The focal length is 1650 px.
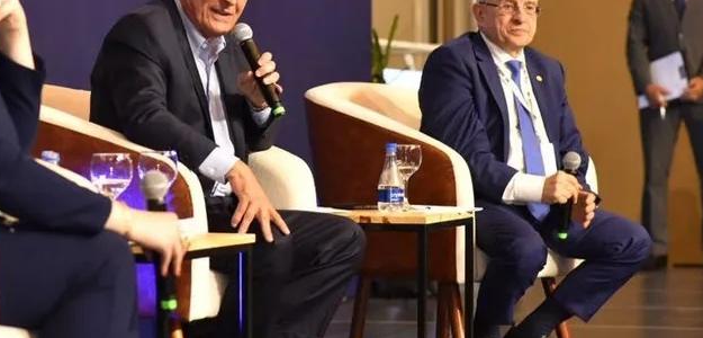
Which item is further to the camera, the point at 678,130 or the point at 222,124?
the point at 678,130

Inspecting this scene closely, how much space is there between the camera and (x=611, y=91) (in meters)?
10.3

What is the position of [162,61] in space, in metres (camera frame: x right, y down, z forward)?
(-0.46, -0.26, 4.00)

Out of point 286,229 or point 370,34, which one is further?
point 370,34

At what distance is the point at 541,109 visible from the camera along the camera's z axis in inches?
204

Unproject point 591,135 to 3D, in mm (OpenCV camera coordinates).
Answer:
(1492, -209, 10395)

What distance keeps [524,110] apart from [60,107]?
1441 mm

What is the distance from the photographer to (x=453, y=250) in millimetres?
4868

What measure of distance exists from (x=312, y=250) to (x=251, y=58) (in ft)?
1.60

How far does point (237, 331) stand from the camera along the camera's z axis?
3.76m

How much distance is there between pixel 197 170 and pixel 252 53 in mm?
331

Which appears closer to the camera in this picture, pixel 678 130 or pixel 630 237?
pixel 630 237

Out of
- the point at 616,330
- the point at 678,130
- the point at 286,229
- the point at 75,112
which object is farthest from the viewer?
the point at 678,130

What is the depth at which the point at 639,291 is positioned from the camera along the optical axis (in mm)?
8051

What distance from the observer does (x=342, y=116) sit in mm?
5177

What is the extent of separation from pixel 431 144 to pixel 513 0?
526 mm

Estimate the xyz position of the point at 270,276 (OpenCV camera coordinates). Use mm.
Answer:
(-186, 247, 3798)

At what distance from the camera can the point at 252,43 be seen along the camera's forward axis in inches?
157

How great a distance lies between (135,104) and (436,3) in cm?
623

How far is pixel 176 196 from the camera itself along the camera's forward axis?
3630mm

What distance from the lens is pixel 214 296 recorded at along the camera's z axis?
12.3ft

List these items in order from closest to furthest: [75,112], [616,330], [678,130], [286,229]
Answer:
[286,229], [75,112], [616,330], [678,130]

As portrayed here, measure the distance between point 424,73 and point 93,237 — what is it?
2.53m
